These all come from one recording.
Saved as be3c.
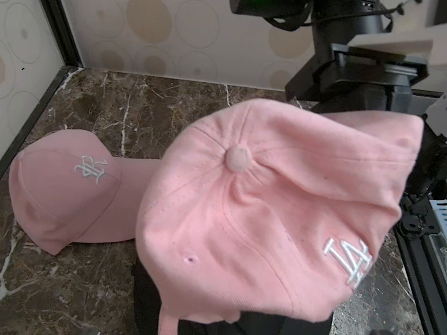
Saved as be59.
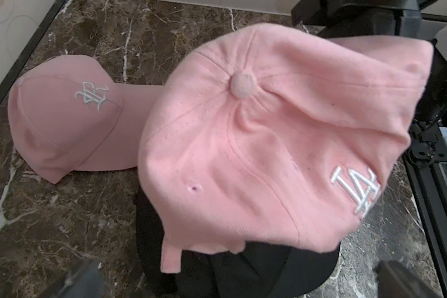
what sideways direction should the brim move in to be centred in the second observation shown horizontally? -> right
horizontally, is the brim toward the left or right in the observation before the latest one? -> left
